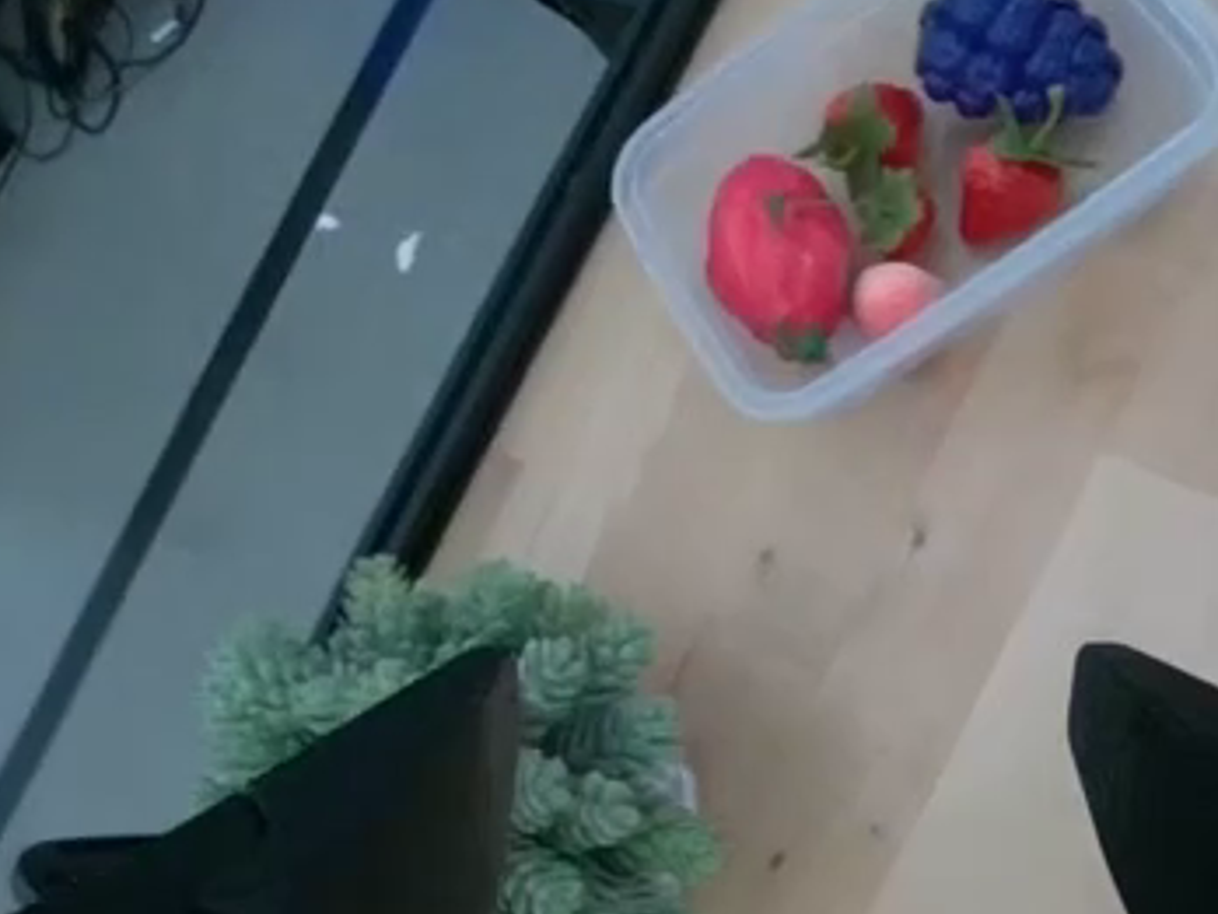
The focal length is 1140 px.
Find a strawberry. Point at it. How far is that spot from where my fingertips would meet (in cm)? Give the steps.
Where the fingertips would meet: pixel (807, 706), depth ≈ 11.0 cm
Strawberry: pixel (1016, 166), depth ≈ 34.2 cm
Ahead = object depth − fingertip depth = 34.2 − 11.0 = 23.2 cm
Right of the fingertips ≈ 8.5 cm
Down from the fingertips ≈ -12.3 cm
Distance = √(ahead² + right² + down²) = √(23.2² + 8.5² + (-12.3)²) = 27.6 cm
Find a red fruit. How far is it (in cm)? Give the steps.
Pixel: (782, 246)
Edge pixels: (780, 159), (780, 351)
Apparent size = 351 − 159 = 192 px
Physical size ≈ 6.3 cm
Distance = focal length × physical size / apparent size = 1140 × 6.3 / 192 = 37.4 cm
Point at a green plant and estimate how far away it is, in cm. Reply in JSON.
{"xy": [610, 852], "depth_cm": 28.7}
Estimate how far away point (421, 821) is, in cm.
7.8
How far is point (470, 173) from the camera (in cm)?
160.2
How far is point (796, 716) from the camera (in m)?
0.365
